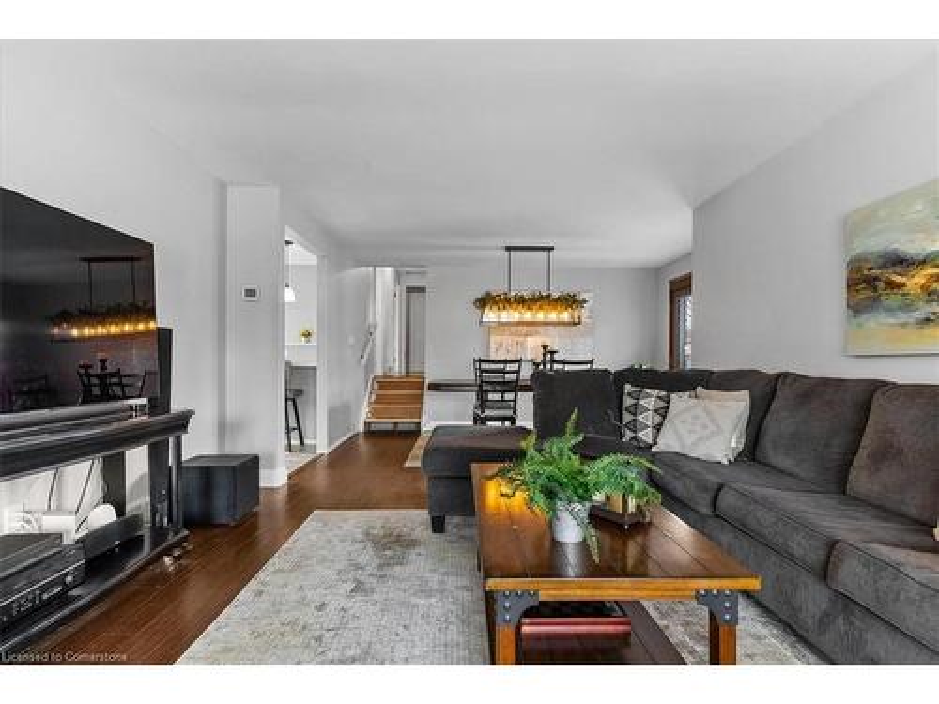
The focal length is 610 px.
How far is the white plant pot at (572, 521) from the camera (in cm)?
185.8
